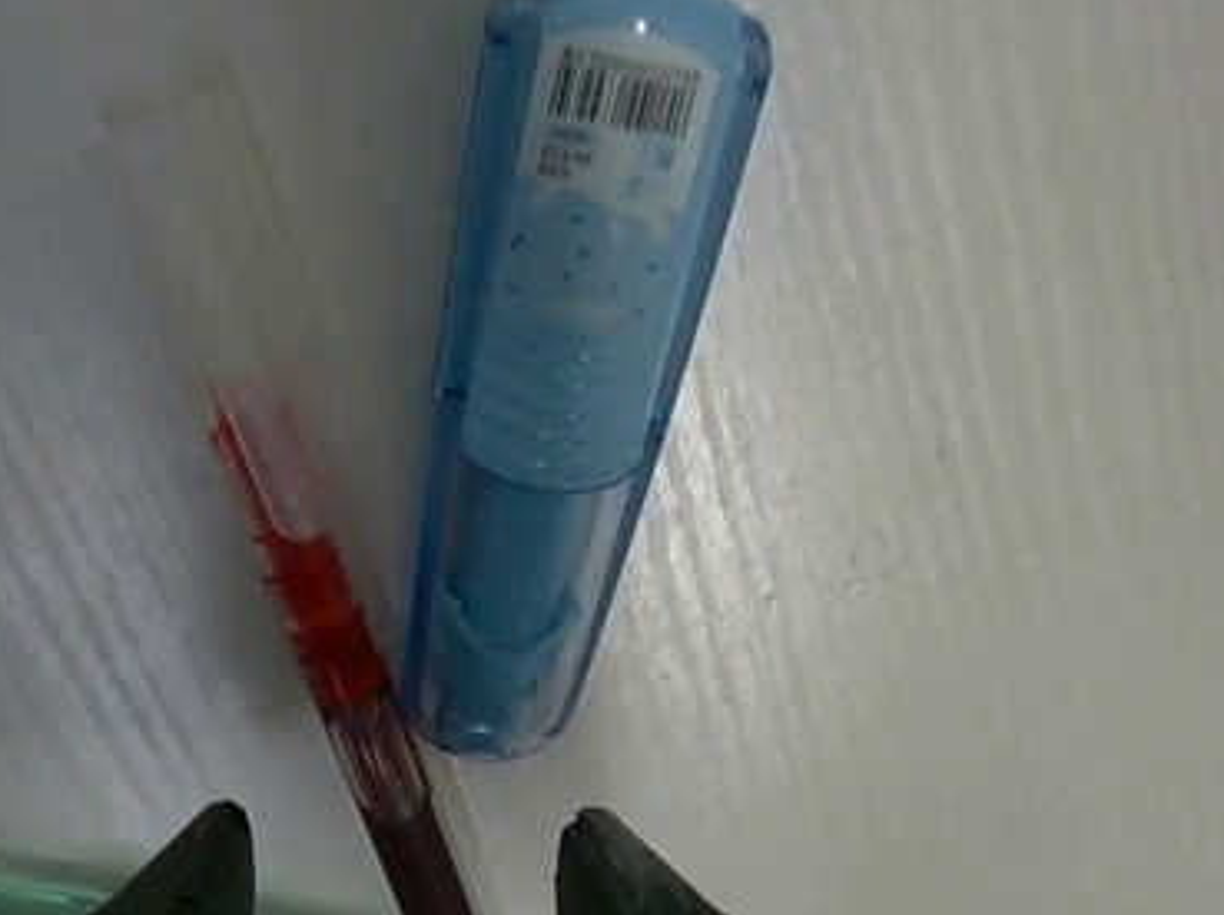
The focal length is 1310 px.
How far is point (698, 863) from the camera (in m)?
0.17
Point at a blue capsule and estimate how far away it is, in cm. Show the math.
Pixel: (555, 363)
Endpoints: (440, 343), (682, 384)
Apparent size = √((682 − 440)² + (384 − 343)²) = 245 px
Actual size ≈ 2.6 cm
Distance from the camera = focal length × actual size / apparent size = 1310 × 2.6 / 245 = 13.9 cm
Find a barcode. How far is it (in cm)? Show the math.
Pixel: (625, 97)
Endpoints: (556, 80), (690, 106)
Apparent size = √((690 − 556)² + (106 − 80)²) = 136 px
Actual size ≈ 1.3 cm
Distance from the camera = focal length × actual size / apparent size = 1310 × 1.3 / 136 = 12.5 cm
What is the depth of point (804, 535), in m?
0.15
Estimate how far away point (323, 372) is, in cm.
14.2
